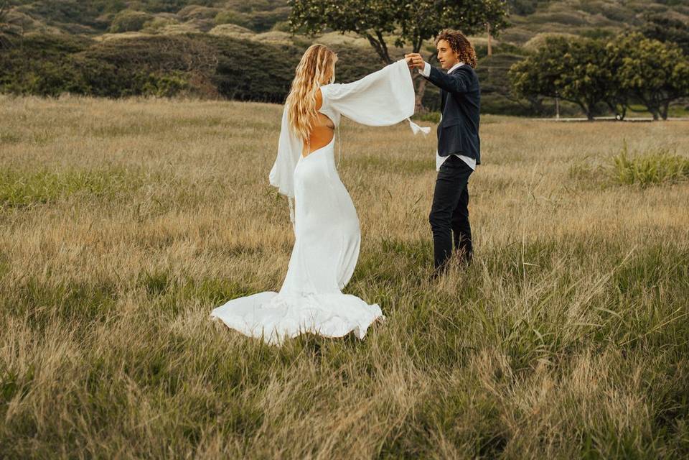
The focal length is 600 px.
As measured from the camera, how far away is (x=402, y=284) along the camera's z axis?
477 cm

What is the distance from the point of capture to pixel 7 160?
11.8 metres

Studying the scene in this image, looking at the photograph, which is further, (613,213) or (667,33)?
(667,33)

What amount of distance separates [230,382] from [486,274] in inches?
85.3

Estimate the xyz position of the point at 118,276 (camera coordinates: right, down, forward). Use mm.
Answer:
(-1870, 382, 4930)

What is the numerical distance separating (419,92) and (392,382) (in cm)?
3157

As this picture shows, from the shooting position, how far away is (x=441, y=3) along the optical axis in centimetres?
2894

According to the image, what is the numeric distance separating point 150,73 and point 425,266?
33.0 m

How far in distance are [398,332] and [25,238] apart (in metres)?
4.27

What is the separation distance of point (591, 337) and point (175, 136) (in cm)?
1548

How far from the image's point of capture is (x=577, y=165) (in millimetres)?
12273

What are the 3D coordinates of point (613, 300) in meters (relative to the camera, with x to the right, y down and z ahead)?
(1.92, 0.50, 4.26)

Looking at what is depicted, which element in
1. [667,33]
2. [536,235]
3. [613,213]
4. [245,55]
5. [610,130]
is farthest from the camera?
[667,33]

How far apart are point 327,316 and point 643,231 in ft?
13.5

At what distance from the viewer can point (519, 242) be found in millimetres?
6117

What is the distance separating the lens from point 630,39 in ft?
168

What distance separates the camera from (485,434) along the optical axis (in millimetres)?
2766

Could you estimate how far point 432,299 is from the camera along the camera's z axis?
4.39 m

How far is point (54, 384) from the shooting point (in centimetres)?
299

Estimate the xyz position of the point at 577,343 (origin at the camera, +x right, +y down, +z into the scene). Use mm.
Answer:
(1489, 727, 3816)

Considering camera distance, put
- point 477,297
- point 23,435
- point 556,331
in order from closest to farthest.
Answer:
point 23,435 < point 556,331 < point 477,297

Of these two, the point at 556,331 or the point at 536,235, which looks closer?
the point at 556,331
